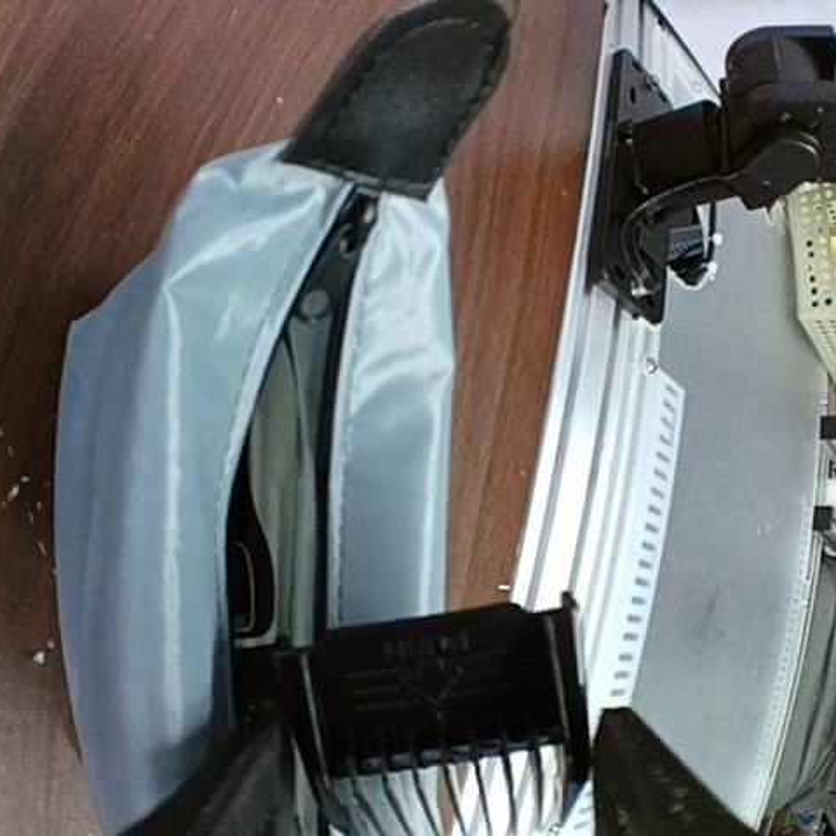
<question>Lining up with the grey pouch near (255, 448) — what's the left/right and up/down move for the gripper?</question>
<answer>Left: 3.5 cm, up: 4.1 cm</answer>
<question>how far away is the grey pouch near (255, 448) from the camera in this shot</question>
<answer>10.5 cm</answer>
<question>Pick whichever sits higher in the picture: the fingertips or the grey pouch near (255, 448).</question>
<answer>The grey pouch near (255, 448)</answer>
